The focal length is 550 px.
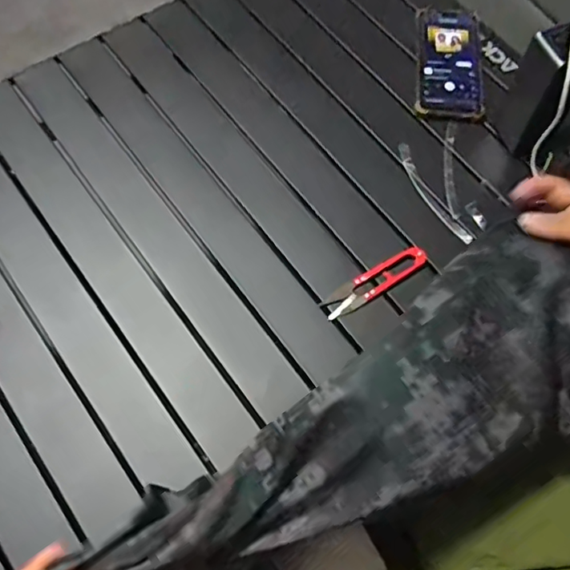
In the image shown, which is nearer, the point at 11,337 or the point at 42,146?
the point at 11,337

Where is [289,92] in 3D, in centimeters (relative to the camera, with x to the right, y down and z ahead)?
(0.7, -22.9, 66.9)

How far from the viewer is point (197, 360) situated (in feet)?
1.709

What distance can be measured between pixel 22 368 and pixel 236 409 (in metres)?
0.206

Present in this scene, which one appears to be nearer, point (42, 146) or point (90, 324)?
point (90, 324)

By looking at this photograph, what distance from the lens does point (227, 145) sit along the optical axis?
631mm

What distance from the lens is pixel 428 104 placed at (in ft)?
2.112

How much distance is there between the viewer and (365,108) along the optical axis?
64.2 cm

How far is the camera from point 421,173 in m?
0.612

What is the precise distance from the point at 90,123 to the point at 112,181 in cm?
8.5

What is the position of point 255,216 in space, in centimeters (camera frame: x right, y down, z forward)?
(-3.1, -7.2, 59.4)

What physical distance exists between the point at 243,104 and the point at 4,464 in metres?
0.450

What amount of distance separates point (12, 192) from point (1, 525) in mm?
339

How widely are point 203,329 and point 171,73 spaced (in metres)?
0.323

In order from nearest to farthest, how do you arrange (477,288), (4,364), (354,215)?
(477,288)
(4,364)
(354,215)

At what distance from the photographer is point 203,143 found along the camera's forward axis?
63.3 cm

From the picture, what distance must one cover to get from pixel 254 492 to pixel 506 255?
0.775ft

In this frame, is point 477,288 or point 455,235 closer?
point 477,288

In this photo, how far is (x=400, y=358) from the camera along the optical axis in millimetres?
341

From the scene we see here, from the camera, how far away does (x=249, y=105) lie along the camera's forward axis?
0.651 metres

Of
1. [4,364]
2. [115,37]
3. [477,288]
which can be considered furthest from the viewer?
[115,37]

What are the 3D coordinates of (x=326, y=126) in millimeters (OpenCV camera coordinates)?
(50, -184, 648)

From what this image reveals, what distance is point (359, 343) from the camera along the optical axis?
0.528 m
